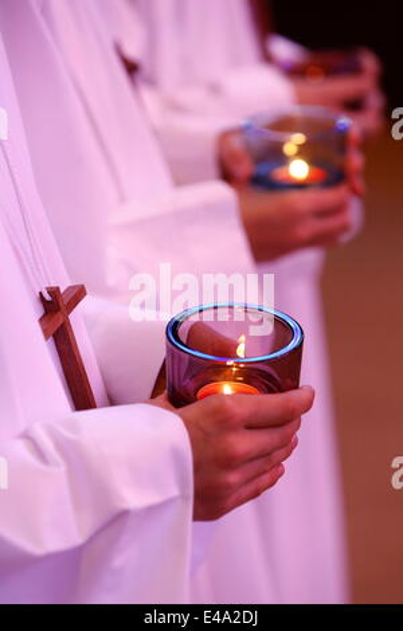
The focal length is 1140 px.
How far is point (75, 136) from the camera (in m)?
0.894
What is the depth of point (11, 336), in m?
0.697
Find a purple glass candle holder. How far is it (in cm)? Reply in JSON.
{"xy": [231, 352], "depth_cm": 71.7}
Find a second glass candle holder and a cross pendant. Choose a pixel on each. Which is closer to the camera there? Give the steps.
Second glass candle holder: at (297, 148), depth ≈ 107.5 cm
Cross pendant: at (67, 341), depth ≈ 73.5 cm
Compare the depths: 73.5 < 107.5
Answer: cross pendant
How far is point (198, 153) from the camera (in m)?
1.303
